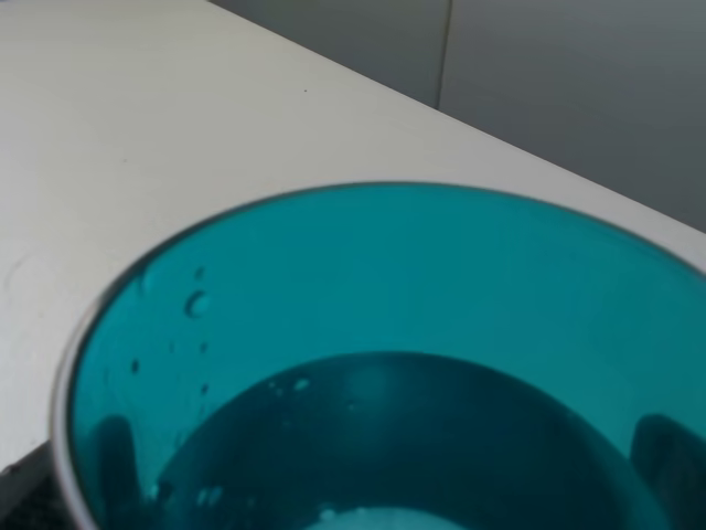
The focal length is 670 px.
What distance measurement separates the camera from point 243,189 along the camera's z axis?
0.30m
